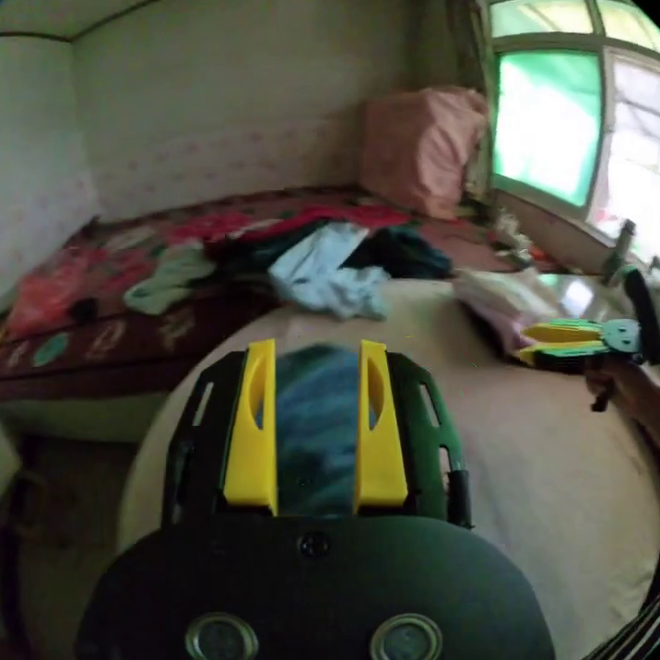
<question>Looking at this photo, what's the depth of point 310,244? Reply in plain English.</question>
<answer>Maybe 0.629 m.</answer>
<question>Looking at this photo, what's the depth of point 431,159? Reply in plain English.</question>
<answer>Maybe 1.325 m.</answer>
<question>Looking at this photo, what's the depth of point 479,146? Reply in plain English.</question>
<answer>Maybe 1.268 m.</answer>
